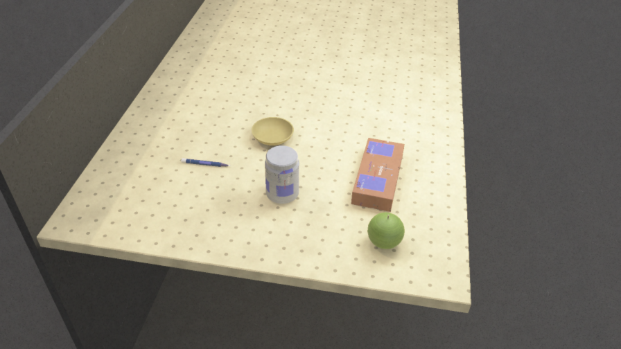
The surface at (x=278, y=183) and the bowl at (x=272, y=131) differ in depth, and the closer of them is the surface at (x=278, y=183).
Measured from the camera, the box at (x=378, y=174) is 1.2 meters away.
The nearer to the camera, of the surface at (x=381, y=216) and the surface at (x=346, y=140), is the surface at (x=381, y=216).
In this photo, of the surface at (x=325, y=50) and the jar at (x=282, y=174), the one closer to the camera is the jar at (x=282, y=174).
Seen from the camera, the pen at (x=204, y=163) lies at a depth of 1.3 meters.
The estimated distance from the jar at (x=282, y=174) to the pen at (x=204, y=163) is 0.2 meters.
